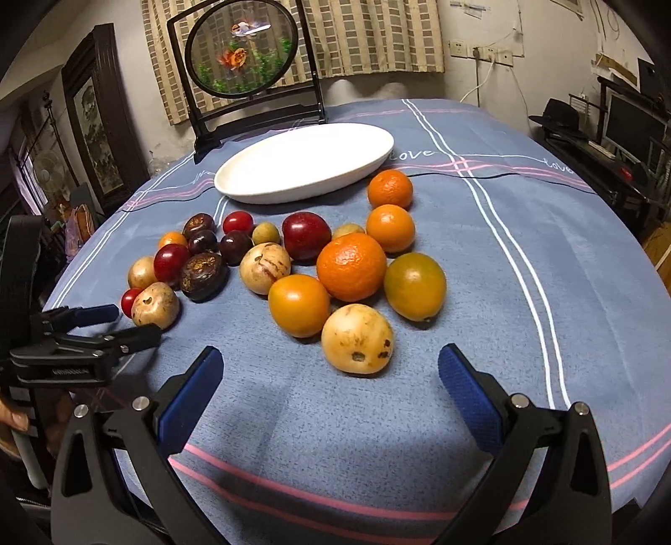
Tell me the coordinates of the mandarin in the camera's frame of reference, where the axes are x right, y down, z forward, in cm.

1.2, -0.4, 15.0

